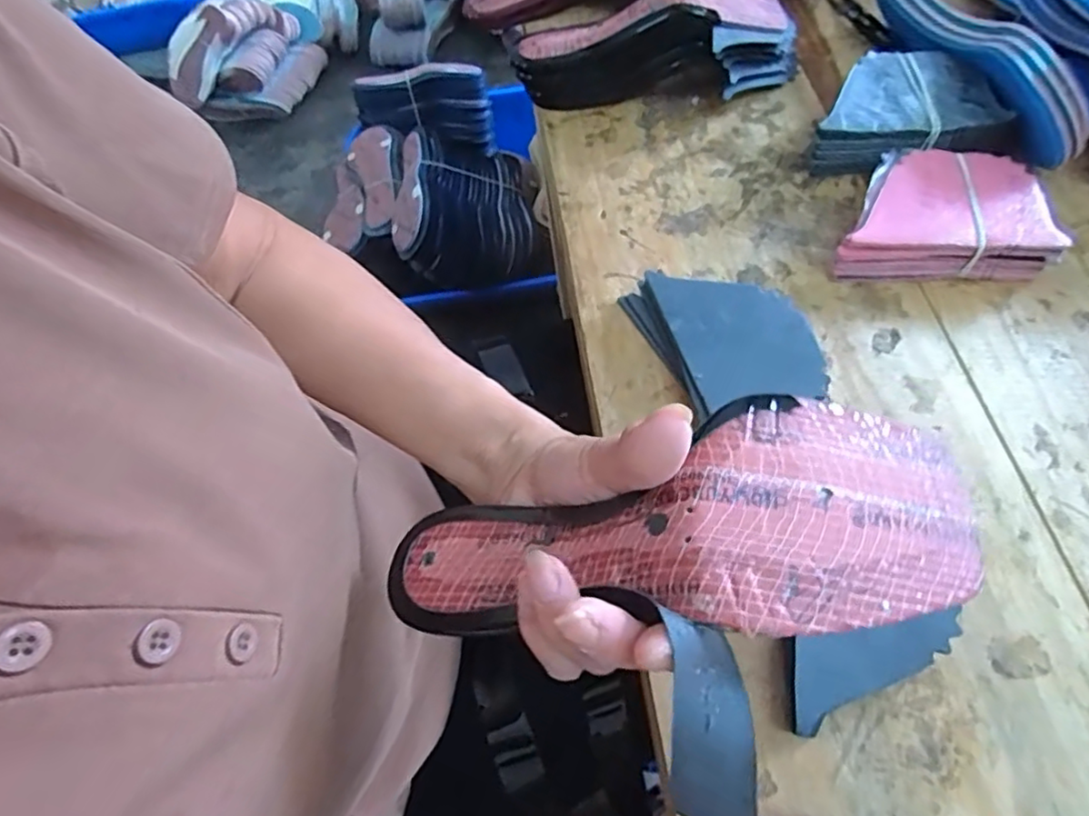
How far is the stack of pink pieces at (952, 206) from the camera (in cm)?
44.9
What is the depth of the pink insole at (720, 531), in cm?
23.5
